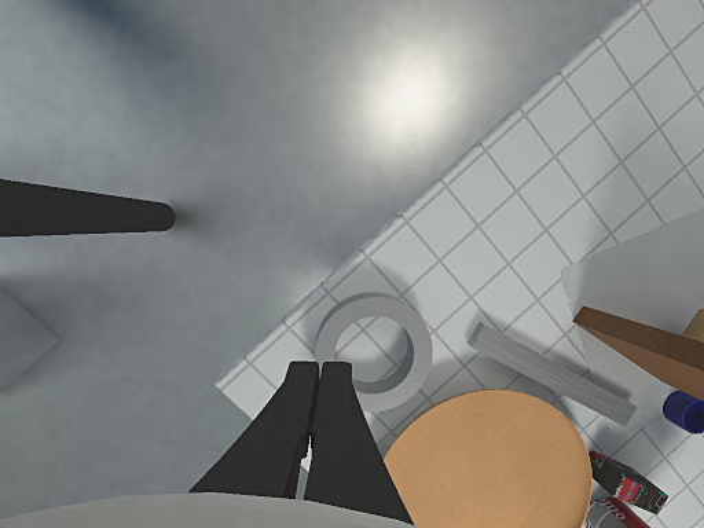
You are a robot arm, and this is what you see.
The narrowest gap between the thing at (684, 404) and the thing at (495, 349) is 4.5 cm.
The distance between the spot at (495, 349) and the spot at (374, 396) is 13.2 cm.
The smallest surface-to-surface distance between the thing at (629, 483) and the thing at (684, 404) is 6.8 cm.
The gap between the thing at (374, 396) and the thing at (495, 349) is 4.5 cm.
